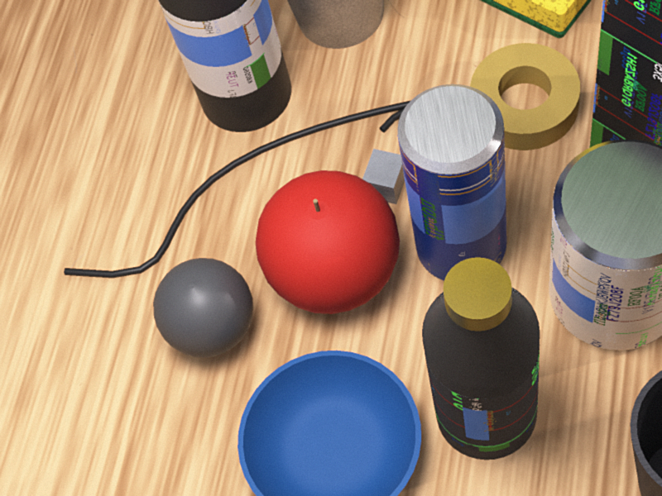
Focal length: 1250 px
1. Is the separation between the spot at [532, 8] and the camera under 35cm?
no
2. Check which of the can seen at [454, 176] and the block seen at [386, 174] is farther from the camera. Use a full sentence.
Measured from the camera, the farther of the can seen at [454, 176] and the block seen at [386, 174] is the block.
3. Tell me how far into the scene the spot at [428, 229] sits, measured from the camera. (Unit: cm) A rough figure will do. Use a full sentence.
The range from the camera to the spot at [428, 229] is 68cm.
4. Which one is deeper in the image, the spot at [346, 474] or the spot at [378, 72]? Use a full sentence.
Of the spot at [378, 72] and the spot at [346, 474], the one sitting further away is the spot at [378, 72].
